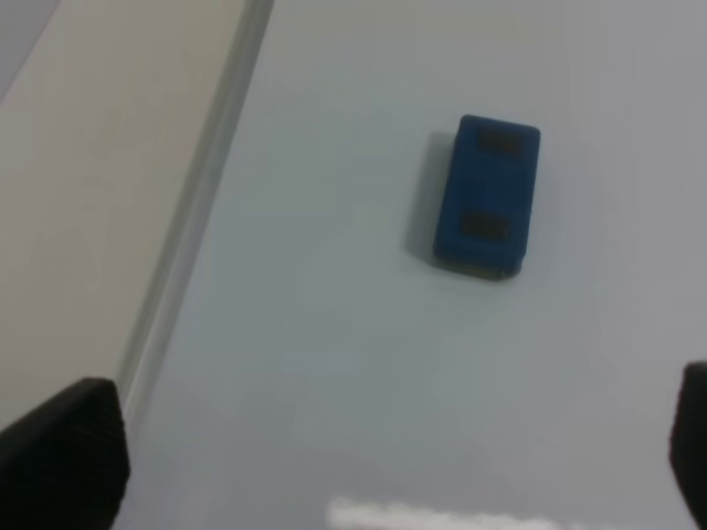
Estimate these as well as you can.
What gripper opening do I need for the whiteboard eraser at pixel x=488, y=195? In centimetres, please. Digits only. 5.3
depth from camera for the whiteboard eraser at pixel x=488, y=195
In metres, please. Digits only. 0.403
